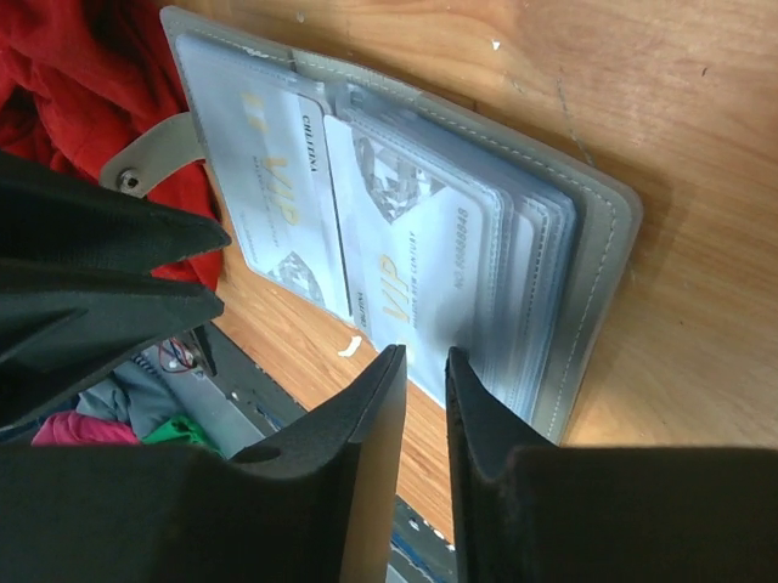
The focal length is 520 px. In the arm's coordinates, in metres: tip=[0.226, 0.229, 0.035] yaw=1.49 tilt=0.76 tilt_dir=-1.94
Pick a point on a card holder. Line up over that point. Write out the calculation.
Card holder: pixel (608, 205)
Going straight down, the gripper lands at: (472, 319)
Offset right in the picture: about 0.038 m
Offset up in the picture: about 0.056 m
Picture right, in the arm's axes = (cos(yaw), sin(yaw)) = (cos(1.49), sin(1.49)) = (0.081, 0.997)
Picture up, in the arm's axes = (-sin(yaw), cos(yaw)) = (-0.997, 0.081)
Move = offset right * picture right + offset up * picture up = 0.038 * (0.081, 0.997) + 0.056 * (-0.997, 0.081) = (-0.053, 0.042) m
Target = tip + move = (0.226, 0.229) + (-0.053, 0.042) = (0.173, 0.271) m
Length of the move = sqrt((-0.053)^2 + 0.042^2) = 0.068 m
Already lined up (within 0.02 m)? 0.068 >= 0.02, so no
